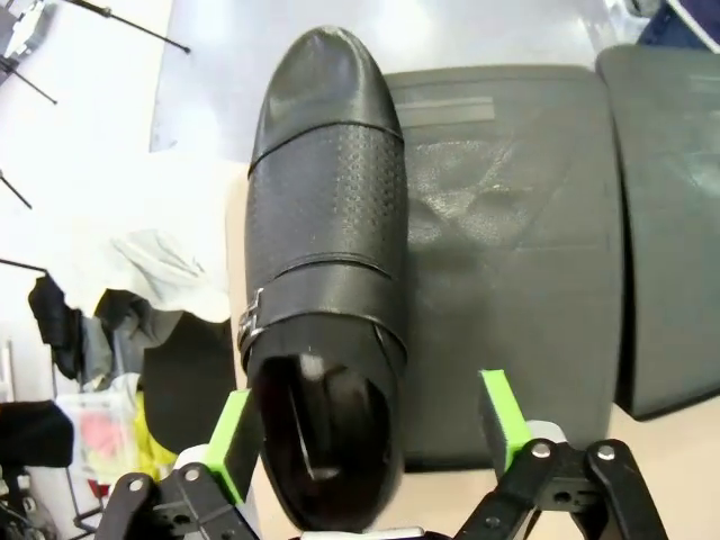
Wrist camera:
**The glossy black shoe at pixel (327,260) and pixel (181,244): which one is nearer to the camera?**
The glossy black shoe at pixel (327,260), it seems.

**Compute the depth of pixel (146,387) in camera coordinates. Roughly is fine.**
I'd say 91 centimetres.

**I need to know which of pixel (510,321) and pixel (341,169) is farther from the camera.**
Pixel (510,321), I'd say.

**depth from camera for pixel (578,185)
Roughly is fine.**
Roughly 21 centimetres.

**distance pixel (93,83) and the glossy black shoe at pixel (327,260)
Roughly is fine.**
approx 228 centimetres

**Quick one: pixel (384,248) nearer the lens than pixel (93,83)? Yes or no?**
Yes.

